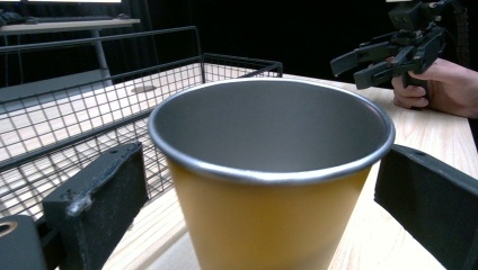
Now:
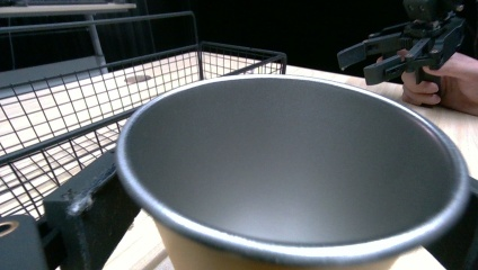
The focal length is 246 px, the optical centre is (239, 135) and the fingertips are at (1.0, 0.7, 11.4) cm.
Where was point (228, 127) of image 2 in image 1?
[228, 121]
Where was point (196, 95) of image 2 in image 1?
[201, 95]
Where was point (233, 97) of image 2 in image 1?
[233, 96]
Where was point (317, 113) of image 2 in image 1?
[302, 108]
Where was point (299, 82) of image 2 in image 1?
[286, 83]
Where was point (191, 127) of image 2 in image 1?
[196, 120]
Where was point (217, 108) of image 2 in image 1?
[219, 105]
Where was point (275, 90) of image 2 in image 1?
[267, 90]
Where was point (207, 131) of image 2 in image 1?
[211, 124]
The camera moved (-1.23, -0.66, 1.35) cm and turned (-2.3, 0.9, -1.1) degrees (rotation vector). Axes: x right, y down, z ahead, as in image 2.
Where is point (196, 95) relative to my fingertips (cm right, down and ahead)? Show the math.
In image 1: (201, 95)
Lens distortion: small
With the camera's turn undone = (201, 95) rotated by (2.3, -0.9, 1.1) degrees = (198, 84)
Parallax in y = 84 - 95 = -11 px
Pixels from centre = 84 - 135 = -51 px
Depth = (focal length * move down - pixels from centre * move ahead) / parallax = (246 * (-0.66) - (-51) * 1.35) / (-11) = (-162.36 - (-68.85)) / (-11) = -93.51 / (-11) = 8.5 cm
Right of the camera = (x - centre x) * depth / focal length = (196 - 239) * 8.5 / 246 = -1.5 cm
Down from the camera = (y - centre y) * depth / focal length = (95 - 135) * 8.5 / 246 = -1.4 cm
Offset = (right, down, depth) - fingertips = (-1.5, -1.4, 8.5) - (1.0, 0.7, 11.4) = (-2.5, -2.1, -2.9) cm
Between the fingers? no
